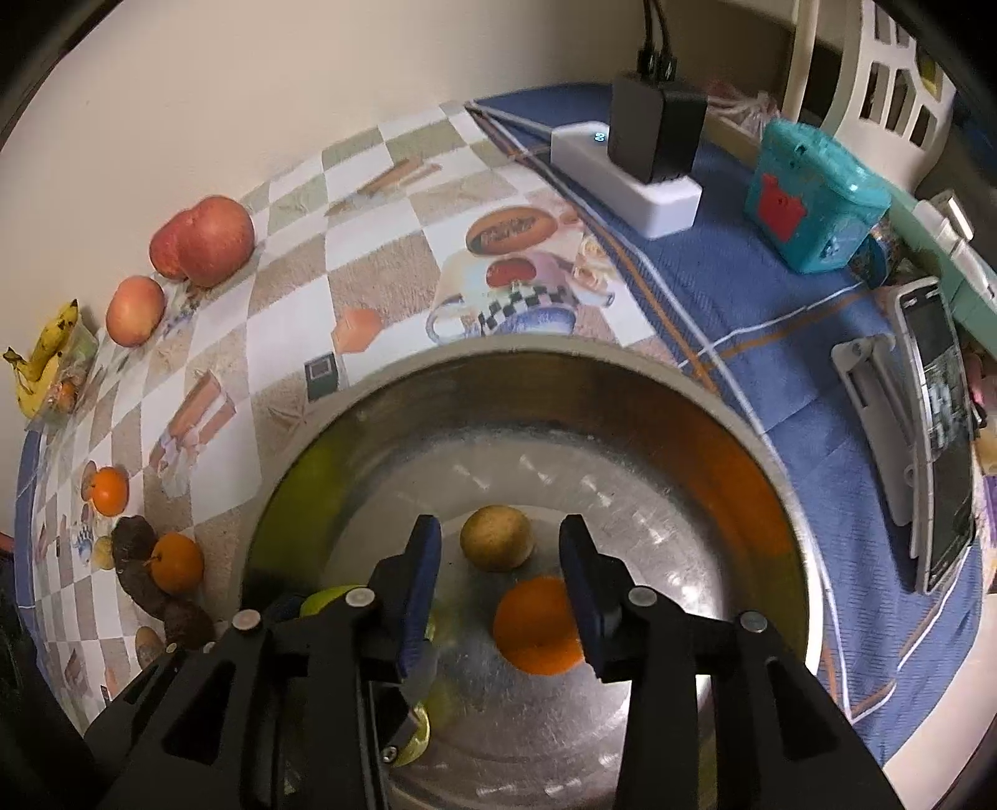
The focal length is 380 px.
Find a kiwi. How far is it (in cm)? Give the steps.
Pixel: (496, 536)
Edges: (460, 545), (532, 532)
Apparent size = √((532 - 460)² + (545 - 532)²) = 73 px
Physical size ≈ 2.7 cm
Depth = focal length × physical size / apparent size = 380 × 2.7 / 73 = 14.1 cm
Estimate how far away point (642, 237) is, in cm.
20.1
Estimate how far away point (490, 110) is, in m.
0.282
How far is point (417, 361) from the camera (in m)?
0.149
